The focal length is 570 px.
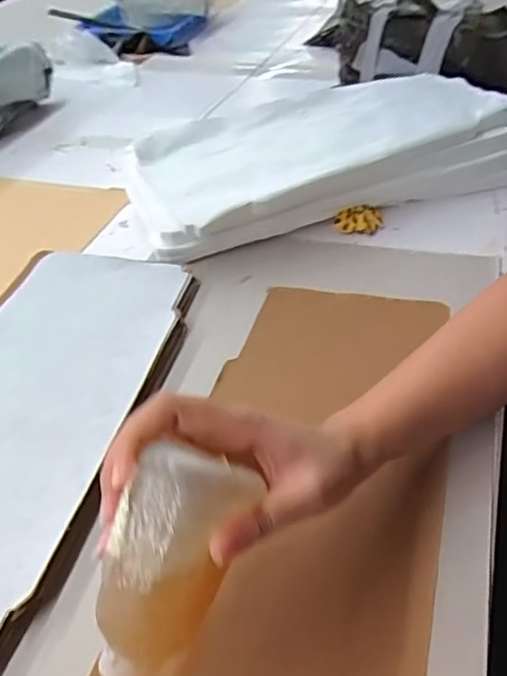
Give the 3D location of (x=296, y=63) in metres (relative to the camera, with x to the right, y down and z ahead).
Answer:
(0.081, -0.488, 1.125)

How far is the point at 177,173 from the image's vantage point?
624 millimetres

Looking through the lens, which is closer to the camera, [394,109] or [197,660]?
[197,660]

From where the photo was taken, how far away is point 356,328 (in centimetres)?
54.9

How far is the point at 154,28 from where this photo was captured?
3.841 feet

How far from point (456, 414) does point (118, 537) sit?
0.787ft

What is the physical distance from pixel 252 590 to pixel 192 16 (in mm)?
1170

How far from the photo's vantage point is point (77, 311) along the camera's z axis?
544mm

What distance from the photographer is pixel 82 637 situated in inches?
12.54

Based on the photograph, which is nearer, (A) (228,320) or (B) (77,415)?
(B) (77,415)

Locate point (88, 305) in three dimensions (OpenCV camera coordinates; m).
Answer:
(-0.155, -0.027, 0.552)

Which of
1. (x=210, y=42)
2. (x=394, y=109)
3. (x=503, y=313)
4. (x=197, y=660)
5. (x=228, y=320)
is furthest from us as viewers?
(x=210, y=42)

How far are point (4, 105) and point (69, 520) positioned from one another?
743mm

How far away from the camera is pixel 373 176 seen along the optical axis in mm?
628

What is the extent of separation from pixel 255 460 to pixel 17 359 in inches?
11.23

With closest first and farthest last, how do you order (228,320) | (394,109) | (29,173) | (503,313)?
(503,313)
(228,320)
(394,109)
(29,173)

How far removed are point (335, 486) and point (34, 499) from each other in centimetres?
22.1

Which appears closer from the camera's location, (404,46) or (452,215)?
(452,215)

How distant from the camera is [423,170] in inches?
25.56

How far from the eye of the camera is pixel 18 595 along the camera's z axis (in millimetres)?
331

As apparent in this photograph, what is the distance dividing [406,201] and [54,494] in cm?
48.9

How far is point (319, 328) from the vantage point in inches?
21.63

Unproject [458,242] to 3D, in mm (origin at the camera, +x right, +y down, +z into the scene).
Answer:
(215, -95, 606)
